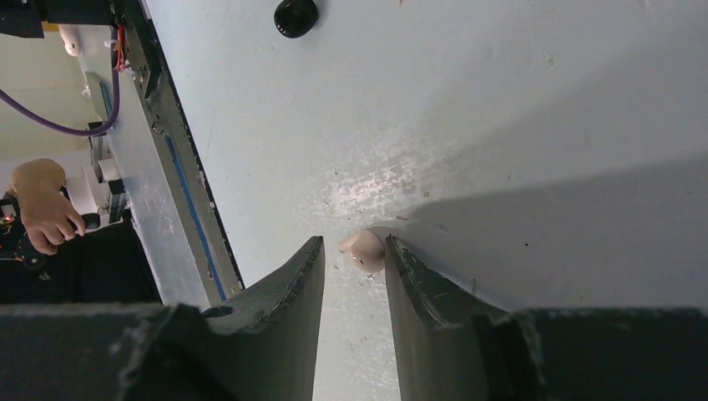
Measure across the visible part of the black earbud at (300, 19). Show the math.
Physical size ≈ 1.8 cm
Opposite edges: (274, 19), (318, 19)
Size in the image = 318 - 274 = 44 px
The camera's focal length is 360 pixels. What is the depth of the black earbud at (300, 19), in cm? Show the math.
Depth = focal length · physical size / size in the image = 360 · 1.8 / 44 = 14.7 cm
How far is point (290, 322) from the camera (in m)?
0.072
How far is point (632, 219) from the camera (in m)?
0.083
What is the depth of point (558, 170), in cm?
9.3
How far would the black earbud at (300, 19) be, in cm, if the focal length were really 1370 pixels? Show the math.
Depth = focal length · physical size / size in the image = 1370 · 1.8 / 44 = 56.0 cm
